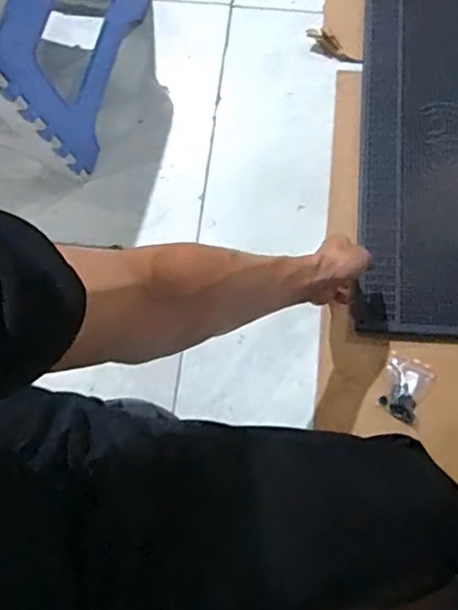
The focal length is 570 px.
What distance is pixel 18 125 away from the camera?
2.249 ft

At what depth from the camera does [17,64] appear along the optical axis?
636mm

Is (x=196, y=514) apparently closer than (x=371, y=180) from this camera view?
Yes

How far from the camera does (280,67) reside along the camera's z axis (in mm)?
809

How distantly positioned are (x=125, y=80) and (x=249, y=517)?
61.2cm

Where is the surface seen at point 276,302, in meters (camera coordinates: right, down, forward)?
(0.046, -0.003, 0.542)

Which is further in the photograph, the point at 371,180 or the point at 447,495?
the point at 371,180

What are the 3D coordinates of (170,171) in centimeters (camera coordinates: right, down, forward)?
(-8.1, -18.9, 80.1)

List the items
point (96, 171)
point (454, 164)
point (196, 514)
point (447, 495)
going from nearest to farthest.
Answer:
point (196, 514)
point (447, 495)
point (454, 164)
point (96, 171)

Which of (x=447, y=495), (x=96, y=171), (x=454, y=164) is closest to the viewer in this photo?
(x=447, y=495)

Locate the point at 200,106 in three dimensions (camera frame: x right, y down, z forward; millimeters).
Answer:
(-41, -289, 814)

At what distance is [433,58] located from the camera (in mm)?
760

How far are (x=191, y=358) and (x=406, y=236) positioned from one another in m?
0.321

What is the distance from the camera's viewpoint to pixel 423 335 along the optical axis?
2.374 feet

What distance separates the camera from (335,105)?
79.1cm

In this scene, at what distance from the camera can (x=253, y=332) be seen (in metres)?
0.761

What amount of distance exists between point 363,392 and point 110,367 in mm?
313

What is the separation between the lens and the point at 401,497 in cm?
56.5

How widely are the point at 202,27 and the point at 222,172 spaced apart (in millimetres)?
232

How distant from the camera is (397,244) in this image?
2.412 ft

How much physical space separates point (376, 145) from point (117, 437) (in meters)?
0.522

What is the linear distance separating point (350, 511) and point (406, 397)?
8.18 inches
